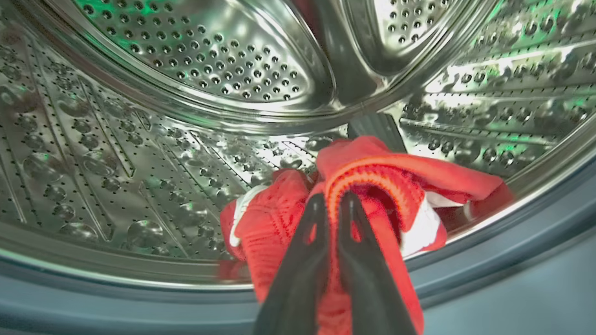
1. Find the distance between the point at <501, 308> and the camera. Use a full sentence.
The range from the camera to the point at <501, 308> is 132 millimeters.
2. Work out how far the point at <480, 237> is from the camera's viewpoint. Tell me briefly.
The depth of the point at <480, 237> is 156 millimeters.
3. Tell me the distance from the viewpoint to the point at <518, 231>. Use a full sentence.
From where the picture was taken, the point at <518, 231> is about 143 millimeters away.
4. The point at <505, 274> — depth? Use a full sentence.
The point at <505, 274> has a depth from the camera of 138 millimeters.
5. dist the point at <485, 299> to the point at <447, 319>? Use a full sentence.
The actual distance between the point at <485, 299> and the point at <447, 319> is close to 20 millimeters.
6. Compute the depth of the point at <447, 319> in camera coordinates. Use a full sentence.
Relative to the camera, the point at <447, 319> sits at a depth of 144 millimeters.
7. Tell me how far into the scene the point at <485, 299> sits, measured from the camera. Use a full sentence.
The distance between the lens and the point at <485, 299> is 138 millimeters.
